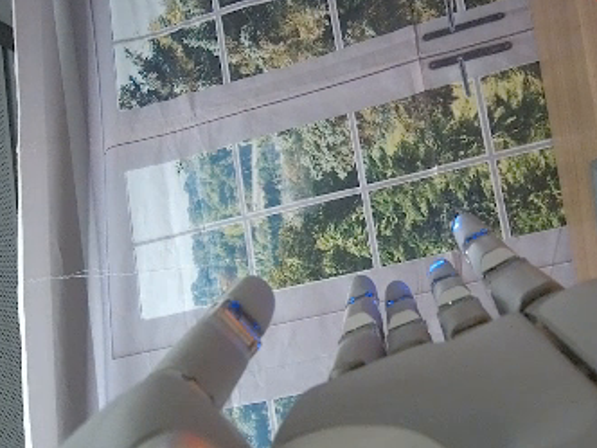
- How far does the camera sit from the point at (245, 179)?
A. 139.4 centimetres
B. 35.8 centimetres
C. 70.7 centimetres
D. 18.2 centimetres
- C.
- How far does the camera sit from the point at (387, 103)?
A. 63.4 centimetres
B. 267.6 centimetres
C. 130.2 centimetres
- A.
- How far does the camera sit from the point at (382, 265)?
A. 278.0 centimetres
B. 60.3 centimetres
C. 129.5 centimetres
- B.
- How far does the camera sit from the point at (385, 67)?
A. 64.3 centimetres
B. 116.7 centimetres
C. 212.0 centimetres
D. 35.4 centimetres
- A.
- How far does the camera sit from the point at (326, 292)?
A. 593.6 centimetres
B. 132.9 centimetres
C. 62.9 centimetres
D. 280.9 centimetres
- C.
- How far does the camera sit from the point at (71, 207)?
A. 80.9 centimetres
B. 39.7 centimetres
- A.
